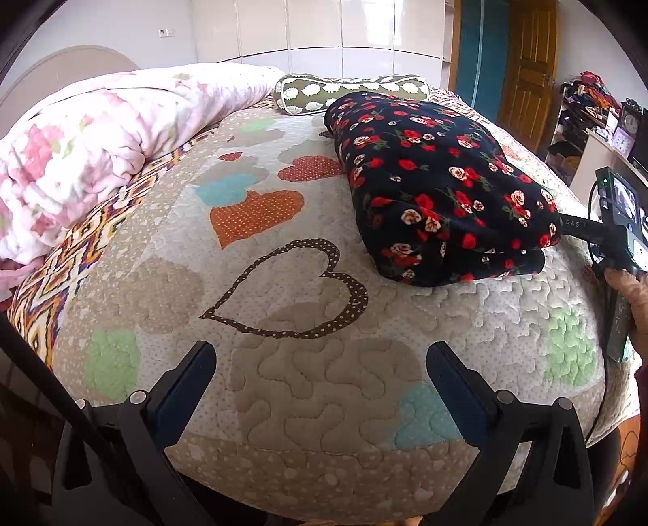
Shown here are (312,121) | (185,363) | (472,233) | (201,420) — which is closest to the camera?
(185,363)

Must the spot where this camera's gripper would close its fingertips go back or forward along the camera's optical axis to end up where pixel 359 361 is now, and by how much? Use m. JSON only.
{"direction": "forward", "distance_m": 0.027}

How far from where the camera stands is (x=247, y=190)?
1.020 ft

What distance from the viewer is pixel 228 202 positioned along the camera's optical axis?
295 mm

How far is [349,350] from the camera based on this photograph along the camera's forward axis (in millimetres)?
163

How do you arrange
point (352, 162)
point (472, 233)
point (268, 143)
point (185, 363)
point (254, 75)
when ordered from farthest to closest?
point (254, 75), point (268, 143), point (352, 162), point (472, 233), point (185, 363)

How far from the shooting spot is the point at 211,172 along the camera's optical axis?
362 millimetres

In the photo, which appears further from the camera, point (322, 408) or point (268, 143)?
point (268, 143)

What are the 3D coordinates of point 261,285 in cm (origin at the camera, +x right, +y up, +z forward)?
(-5.1, -1.3, 20.5)

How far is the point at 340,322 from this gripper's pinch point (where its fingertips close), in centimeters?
5.0

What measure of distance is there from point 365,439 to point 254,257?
179 mm

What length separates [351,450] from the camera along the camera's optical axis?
0.395 feet

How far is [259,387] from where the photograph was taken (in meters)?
0.147

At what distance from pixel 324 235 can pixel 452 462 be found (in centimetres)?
22.4

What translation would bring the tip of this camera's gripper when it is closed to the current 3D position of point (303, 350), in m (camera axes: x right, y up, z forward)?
(-0.013, -0.021, 0.034)

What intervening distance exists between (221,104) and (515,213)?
0.743 m

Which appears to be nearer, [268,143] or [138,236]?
[138,236]

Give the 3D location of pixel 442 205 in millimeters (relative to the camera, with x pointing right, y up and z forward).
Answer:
(87, 47, 162)

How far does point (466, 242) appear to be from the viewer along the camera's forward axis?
156mm

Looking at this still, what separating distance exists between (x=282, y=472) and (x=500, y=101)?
3815 millimetres

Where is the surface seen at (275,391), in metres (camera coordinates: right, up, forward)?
(-0.031, -0.079, 0.145)

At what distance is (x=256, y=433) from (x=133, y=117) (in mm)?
583

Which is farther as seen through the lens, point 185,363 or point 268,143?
point 268,143

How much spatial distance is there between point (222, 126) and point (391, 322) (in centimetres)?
64.7

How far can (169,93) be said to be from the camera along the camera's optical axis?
38.0 centimetres

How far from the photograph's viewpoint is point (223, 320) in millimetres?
182

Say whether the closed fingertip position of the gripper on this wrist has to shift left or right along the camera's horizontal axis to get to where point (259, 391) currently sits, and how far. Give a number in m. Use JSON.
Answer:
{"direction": "left", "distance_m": 0.041}
